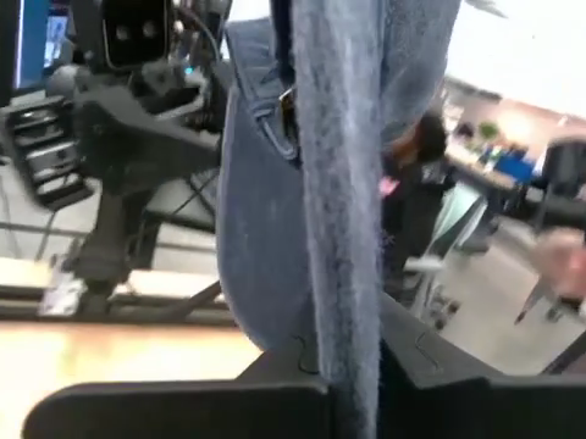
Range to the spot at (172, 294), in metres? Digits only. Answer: 0.857
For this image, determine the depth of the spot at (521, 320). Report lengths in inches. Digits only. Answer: 135.5
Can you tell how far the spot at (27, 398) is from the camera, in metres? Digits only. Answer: 0.558
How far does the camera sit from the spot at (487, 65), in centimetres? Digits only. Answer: 390.1
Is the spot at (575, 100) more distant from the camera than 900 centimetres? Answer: no
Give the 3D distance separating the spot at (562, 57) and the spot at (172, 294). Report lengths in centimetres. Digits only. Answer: 412.6
